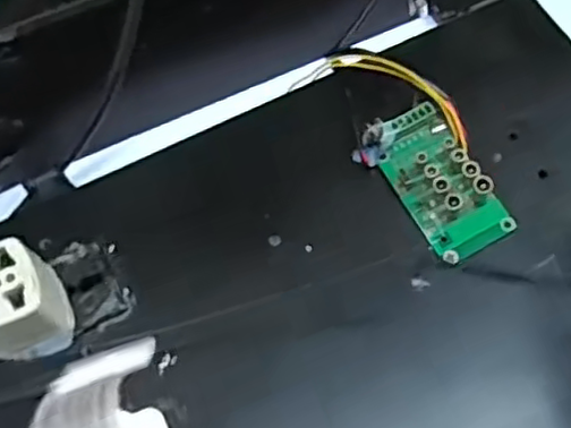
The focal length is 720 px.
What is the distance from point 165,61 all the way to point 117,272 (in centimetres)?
15.3

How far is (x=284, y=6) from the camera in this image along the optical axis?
0.44 metres

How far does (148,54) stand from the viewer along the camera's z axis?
44.9cm

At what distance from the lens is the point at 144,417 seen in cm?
28.2

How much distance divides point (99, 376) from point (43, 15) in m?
0.26

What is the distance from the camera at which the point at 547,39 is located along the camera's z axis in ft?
1.26

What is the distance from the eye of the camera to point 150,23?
0.44 metres

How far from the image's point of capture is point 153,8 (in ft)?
1.41

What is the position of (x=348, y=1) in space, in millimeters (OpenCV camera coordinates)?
(40, -129, 437)

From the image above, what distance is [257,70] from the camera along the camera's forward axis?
463 millimetres

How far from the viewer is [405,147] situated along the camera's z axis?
1.164 feet

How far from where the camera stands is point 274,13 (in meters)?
0.45

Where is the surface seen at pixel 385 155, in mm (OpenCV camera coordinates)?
(51, -29, 354)

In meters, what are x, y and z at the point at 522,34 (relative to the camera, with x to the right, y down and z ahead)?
(0.134, -0.101, 0.385)
